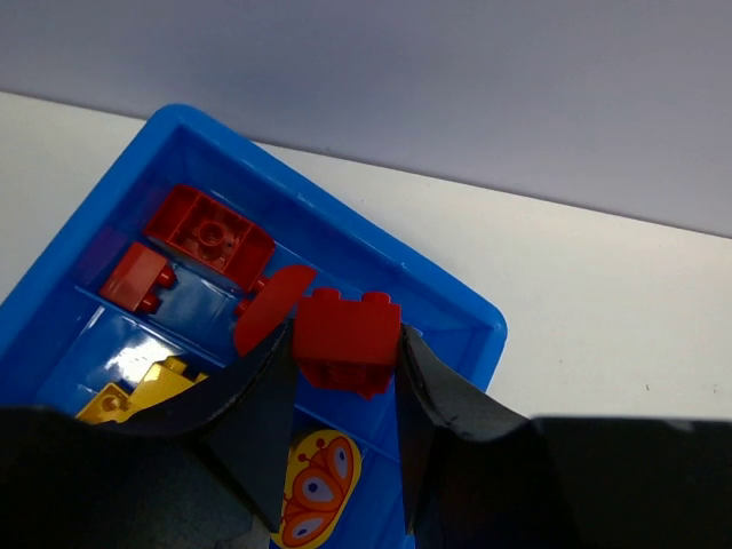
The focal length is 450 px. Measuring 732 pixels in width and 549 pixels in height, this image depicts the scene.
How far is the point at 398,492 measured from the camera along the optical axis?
223 mm

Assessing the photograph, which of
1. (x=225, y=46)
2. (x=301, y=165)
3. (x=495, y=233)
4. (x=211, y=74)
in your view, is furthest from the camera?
(x=495, y=233)

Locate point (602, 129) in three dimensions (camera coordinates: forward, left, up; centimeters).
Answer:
(26.1, -14.0, 8.7)

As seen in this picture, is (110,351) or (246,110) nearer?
(110,351)

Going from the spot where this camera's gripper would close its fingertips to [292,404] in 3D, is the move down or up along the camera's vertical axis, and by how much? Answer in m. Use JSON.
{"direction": "down", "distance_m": 0.018}

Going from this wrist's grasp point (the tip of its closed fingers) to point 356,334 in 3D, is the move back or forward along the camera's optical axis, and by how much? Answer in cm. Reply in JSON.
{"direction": "back", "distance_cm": 2.0}

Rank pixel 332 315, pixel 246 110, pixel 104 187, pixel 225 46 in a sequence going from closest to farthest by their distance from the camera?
1. pixel 332 315
2. pixel 104 187
3. pixel 225 46
4. pixel 246 110

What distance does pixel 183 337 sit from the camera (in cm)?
25.0

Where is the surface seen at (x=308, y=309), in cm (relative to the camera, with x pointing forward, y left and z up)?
(13.2, 1.7, -0.9)

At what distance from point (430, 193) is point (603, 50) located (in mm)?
148

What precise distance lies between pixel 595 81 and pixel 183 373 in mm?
242

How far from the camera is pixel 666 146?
0.28 metres

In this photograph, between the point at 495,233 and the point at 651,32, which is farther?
the point at 495,233

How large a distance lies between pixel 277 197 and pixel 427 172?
146mm

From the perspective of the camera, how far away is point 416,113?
0.839ft

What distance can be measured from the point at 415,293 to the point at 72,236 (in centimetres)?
16.0

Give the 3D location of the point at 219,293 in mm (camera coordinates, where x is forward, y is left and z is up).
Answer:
(263, 85, -9)

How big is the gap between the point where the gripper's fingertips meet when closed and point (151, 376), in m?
0.10

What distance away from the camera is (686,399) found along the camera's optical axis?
381mm

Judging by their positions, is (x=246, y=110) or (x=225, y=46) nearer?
(x=225, y=46)

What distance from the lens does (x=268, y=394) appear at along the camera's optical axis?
97mm

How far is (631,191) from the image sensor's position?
34.1 centimetres

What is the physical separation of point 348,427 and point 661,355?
0.29 m

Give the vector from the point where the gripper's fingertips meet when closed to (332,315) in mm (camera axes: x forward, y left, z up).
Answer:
(-18, 4, 7)

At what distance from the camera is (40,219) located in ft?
0.80

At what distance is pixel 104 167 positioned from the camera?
258 mm

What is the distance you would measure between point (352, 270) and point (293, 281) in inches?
1.35
